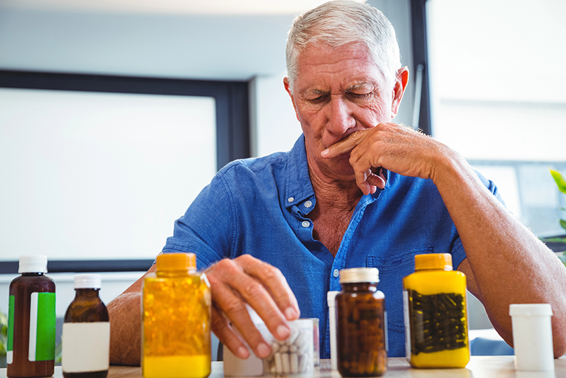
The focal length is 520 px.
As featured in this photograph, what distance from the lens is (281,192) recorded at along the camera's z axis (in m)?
1.27

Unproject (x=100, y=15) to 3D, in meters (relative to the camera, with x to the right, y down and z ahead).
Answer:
(-0.97, -0.91, 2.73)

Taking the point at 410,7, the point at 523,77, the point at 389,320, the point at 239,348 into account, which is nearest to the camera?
the point at 239,348

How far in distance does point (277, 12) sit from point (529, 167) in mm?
1512

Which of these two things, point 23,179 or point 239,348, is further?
point 23,179

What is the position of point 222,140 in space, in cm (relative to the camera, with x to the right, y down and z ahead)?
(-44, -35, 375)

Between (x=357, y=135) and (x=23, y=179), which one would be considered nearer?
(x=357, y=135)

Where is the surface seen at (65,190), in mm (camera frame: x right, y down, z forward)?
(-1428, 7, 3395)

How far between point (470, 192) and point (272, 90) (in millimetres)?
2846

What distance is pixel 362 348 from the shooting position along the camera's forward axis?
0.60 meters

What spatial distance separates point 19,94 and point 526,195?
10.3 ft

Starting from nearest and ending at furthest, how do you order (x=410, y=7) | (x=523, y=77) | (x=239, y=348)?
1. (x=239, y=348)
2. (x=523, y=77)
3. (x=410, y=7)

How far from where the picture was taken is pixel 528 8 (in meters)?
2.42

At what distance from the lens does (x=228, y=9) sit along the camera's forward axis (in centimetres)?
275

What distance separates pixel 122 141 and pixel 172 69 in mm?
596

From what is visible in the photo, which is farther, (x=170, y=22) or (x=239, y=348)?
(x=170, y=22)

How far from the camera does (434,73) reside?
309 centimetres

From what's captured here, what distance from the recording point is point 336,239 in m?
1.20

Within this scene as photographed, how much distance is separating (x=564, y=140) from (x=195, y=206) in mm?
1701

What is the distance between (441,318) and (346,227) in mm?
583

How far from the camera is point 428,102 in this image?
10.2 feet

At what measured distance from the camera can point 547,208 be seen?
225cm

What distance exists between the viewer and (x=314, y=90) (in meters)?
1.14
